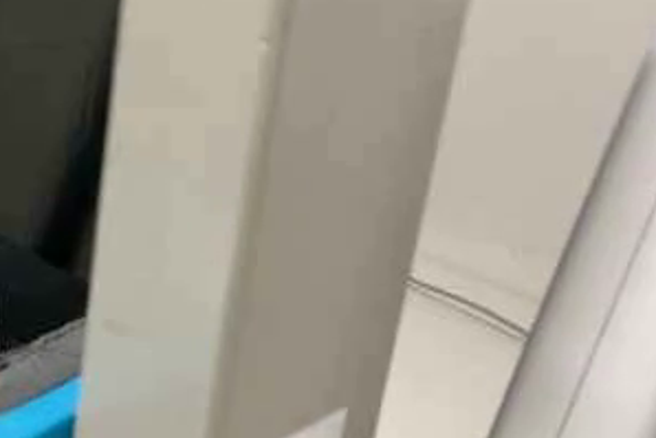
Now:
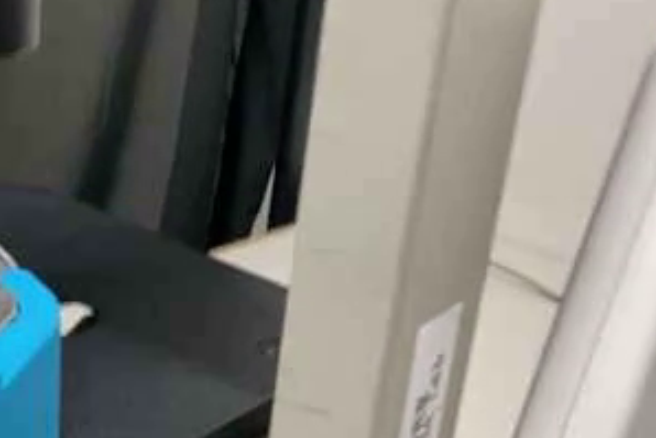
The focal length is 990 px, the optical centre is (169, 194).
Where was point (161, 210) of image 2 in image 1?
hidden
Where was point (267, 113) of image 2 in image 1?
hidden
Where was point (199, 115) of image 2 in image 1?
hidden
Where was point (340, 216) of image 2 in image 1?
[137, 273]
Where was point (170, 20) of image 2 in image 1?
hidden
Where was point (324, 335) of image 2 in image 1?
out of view
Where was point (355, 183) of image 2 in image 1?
[158, 223]
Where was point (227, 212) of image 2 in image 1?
hidden
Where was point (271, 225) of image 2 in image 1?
hidden
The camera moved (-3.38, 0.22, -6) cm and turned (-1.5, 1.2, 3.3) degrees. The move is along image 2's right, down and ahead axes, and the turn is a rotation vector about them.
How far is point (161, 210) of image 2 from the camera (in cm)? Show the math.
In image 1: hidden, so can't triangulate
Depth ≈ 109.5 cm
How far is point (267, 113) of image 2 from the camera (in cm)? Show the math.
In image 1: hidden, so can't triangulate
Depth ≈ 103.2 cm
